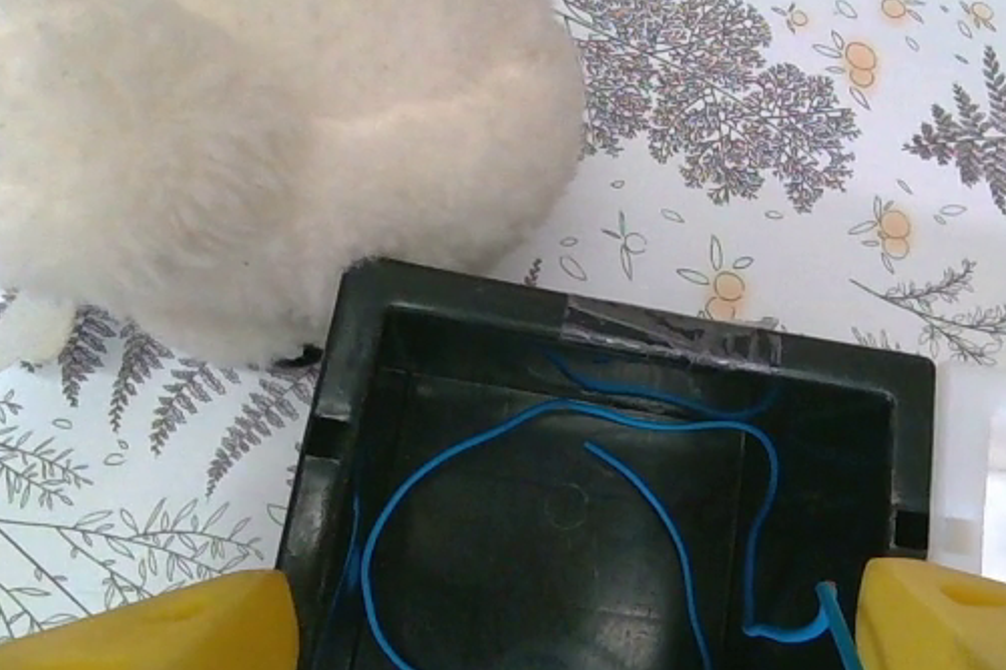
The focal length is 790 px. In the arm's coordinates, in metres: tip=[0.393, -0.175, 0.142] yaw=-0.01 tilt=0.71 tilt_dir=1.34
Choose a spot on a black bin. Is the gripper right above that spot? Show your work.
Black bin: at (527, 576)
Where the gripper would land: (492, 550)
Offset right in the image ≈ 0.010 m
Offset up in the image ≈ -0.007 m
Image right, in the arm's axes = (cos(yaw), sin(yaw)) = (cos(-0.01), sin(-0.01)) = (1.000, -0.010)
Image up, in the arm's axes = (-sin(yaw), cos(yaw)) = (0.010, 1.000)
Move = offset right · image right + offset up · image up = 0.010 · (1.000, -0.010) + (-0.007) · (0.010, 1.000) = (0.010, -0.007) m
Target = tip + move = (0.393, -0.175) + (0.010, -0.007) = (0.403, -0.182) m
Distance to move = √(0.010² + (-0.007)²) = 0.012 m
Lined up (within 0.02 m)? 0.012 < 0.02, so yes
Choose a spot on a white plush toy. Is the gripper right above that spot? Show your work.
White plush toy: at (286, 71)
Where the gripper would land: (492, 550)
Offset right in the image ≈ -0.042 m
Offset up in the image ≈ 0.083 m
Image right, in the arm's axes = (cos(yaw), sin(yaw)) = (cos(-0.01), sin(-0.01)) = (1.000, -0.010)
Image up, in the arm's axes = (-sin(yaw), cos(yaw)) = (0.010, 1.000)
Move = offset right · image right + offset up · image up = -0.042 · (1.000, -0.010) + 0.083 · (0.010, 1.000) = (-0.041, 0.083) m
Target = tip + move = (0.393, -0.175) + (-0.041, 0.083) = (0.352, -0.092) m
Distance to move = √((-0.041)² + 0.083²) = 0.093 m
Lined up (within 0.02 m)? 0.093 ≥ 0.02, so no
